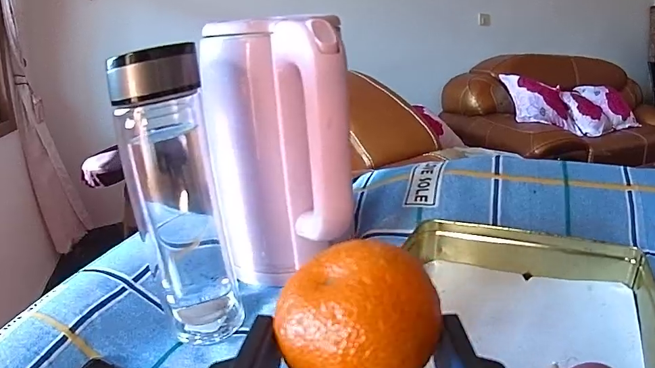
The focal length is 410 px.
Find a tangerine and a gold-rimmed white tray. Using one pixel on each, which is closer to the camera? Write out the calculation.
Tangerine: pixel (359, 321), depth ≈ 9.8 cm
Gold-rimmed white tray: pixel (535, 300), depth ≈ 30.4 cm
Compare the depths: 9.8 < 30.4
Closer: tangerine
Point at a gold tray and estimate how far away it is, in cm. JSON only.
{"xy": [437, 242], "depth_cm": 35.6}
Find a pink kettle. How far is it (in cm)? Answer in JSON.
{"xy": [272, 77], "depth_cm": 28.8}
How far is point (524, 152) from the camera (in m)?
2.006
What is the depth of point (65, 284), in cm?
31.3
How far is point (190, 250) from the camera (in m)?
0.272
